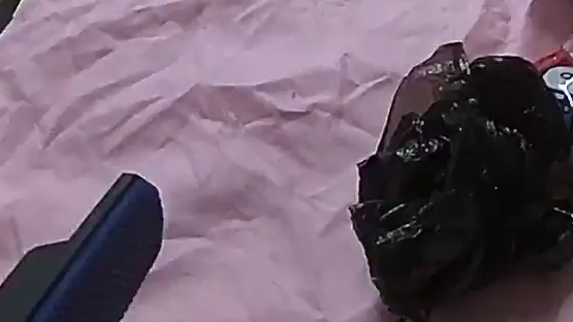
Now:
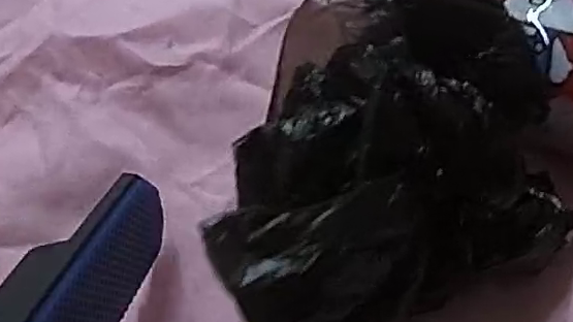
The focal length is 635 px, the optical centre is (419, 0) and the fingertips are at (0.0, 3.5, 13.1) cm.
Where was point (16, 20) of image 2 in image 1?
[163, 69]
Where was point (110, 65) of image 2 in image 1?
[247, 109]
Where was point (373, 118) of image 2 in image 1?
[458, 149]
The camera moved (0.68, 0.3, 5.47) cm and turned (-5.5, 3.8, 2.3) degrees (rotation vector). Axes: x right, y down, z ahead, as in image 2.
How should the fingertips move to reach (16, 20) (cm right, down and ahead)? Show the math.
Match in image 1: (163, 69)
Lens distortion: too large to triangulate
Depth by eye ~ 14.3 cm
Right of the camera ~ -10.7 cm
Down from the camera ~ 0.5 cm
From the fingertips = (right, down, depth) - fingertips = (-10.7, 0.5, 14.3) - (0.0, 3.5, 13.1) = (-10.7, -3.0, 1.2) cm
If I closed now, would that point be between the fingertips? no
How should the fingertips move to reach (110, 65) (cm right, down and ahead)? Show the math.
Match in image 1: (247, 109)
Lens distortion: too large to triangulate
Depth by eye ~ 13.8 cm
Right of the camera ~ -7.4 cm
Down from the camera ~ 1.5 cm
From the fingertips = (right, down, depth) - fingertips = (-7.4, 1.5, 13.8) - (0.0, 3.5, 13.1) = (-7.4, -2.0, 0.7) cm
If I closed now, would that point be between the fingertips? no
